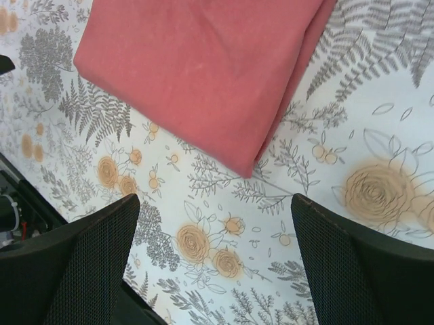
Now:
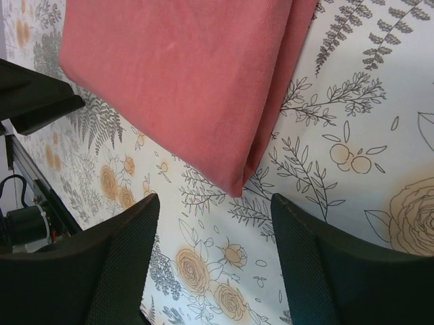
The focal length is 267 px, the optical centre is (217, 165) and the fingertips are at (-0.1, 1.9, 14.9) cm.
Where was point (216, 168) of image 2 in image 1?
[235, 158]
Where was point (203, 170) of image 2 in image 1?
[223, 159]
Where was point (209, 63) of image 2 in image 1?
[235, 84]
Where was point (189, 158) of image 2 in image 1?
[212, 149]
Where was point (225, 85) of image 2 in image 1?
[249, 101]
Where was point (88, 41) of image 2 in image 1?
[113, 49]
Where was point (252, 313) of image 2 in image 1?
[245, 269]
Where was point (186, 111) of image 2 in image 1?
[213, 115]
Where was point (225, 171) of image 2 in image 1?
[243, 160]
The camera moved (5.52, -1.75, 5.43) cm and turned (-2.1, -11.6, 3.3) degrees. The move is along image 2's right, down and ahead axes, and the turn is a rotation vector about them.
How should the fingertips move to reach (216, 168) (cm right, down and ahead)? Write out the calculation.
Match in image 1: (235, 158)
Lens distortion: small
Without the rotation = (235, 158) rotated by (2.1, 11.6, -3.3) degrees = (290, 145)
Shift in x = 290 - 216 = 74 px
Pixels from centre = 290 - 217 = 73 px
Depth = (focal length * move right - pixels from centre * move ahead) / shift = (267 * 5.52 - 73 * 5.43) / 74 = (1473.84 - 396.39) / 74 = 1077.45 / 74 = 14.6 cm
Right of the camera = (x - centre x) * depth / focal length = (216 - 217) * 14.6 / 267 = -0.1 cm
Down from the camera = (y - centre y) * depth / focal length = (168 - 165) * 14.6 / 267 = 0.2 cm
From the fingertips = (right, down, depth) - fingertips = (-0.1, 0.2, 14.6) - (-0.1, 1.9, 14.9) = (0.0, -1.7, -0.3) cm
Between the fingers? maybe
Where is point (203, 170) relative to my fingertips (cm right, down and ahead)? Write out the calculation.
Match in image 1: (223, 159)
Lens distortion: small
Without the rotation = (223, 159) rotated by (2.1, 11.6, -3.3) degrees = (277, 147)
Shift in x = 277 - 203 = 74 px
Pixels from centre = 277 - 217 = 60 px
Depth = (focal length * move right - pixels from centre * move ahead) / shift = (267 * 5.52 - 60 * 5.43) / 74 = (1473.84 - 325.8) / 74 = 1148.04 / 74 = 15.5 cm
Right of the camera = (x - centre x) * depth / focal length = (203 - 217) * 15.5 / 267 = -0.8 cm
Down from the camera = (y - centre y) * depth / focal length = (170 - 165) * 15.5 / 267 = 0.3 cm
From the fingertips = (right, down, depth) - fingertips = (-0.8, 0.3, 15.5) - (-0.1, 1.9, 14.9) = (-0.7, -1.6, 0.6) cm
Between the fingers? no
